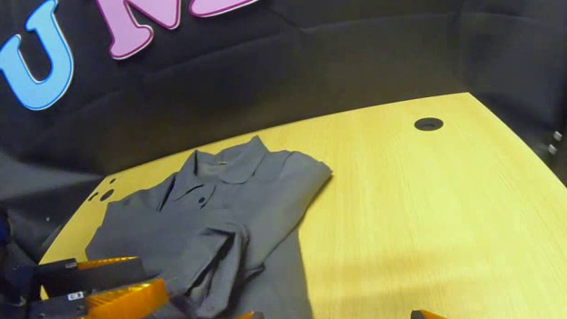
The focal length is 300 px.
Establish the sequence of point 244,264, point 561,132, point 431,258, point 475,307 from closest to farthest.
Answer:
point 475,307 → point 431,258 → point 244,264 → point 561,132

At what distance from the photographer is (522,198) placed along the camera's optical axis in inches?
10.76

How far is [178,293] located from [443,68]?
0.693 m

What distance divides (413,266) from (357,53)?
1.605 ft

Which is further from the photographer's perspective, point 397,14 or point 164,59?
point 164,59

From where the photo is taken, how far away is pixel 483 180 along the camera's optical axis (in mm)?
333

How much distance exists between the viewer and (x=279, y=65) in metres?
0.593

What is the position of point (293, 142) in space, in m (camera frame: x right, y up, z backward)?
(0.020, 0.043, -0.630)

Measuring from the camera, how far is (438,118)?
529 mm

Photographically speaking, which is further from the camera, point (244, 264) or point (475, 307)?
point (244, 264)

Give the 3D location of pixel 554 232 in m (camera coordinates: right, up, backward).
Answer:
(0.298, -0.082, -0.208)

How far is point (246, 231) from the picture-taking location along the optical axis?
36.4 cm

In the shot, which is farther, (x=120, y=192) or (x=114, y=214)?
(x=120, y=192)

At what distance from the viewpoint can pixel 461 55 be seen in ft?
1.759

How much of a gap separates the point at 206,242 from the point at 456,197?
12.62 inches

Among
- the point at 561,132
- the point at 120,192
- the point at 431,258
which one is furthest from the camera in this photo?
the point at 120,192

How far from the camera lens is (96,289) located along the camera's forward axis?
0.643 ft

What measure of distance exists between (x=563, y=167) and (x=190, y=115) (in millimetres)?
962

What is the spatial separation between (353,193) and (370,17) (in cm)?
39.6

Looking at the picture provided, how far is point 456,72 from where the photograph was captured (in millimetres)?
569

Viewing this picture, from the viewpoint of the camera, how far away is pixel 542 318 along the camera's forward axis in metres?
0.140

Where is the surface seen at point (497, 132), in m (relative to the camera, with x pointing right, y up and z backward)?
(0.379, 0.070, -0.421)

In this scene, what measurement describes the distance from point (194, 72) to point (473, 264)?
637mm
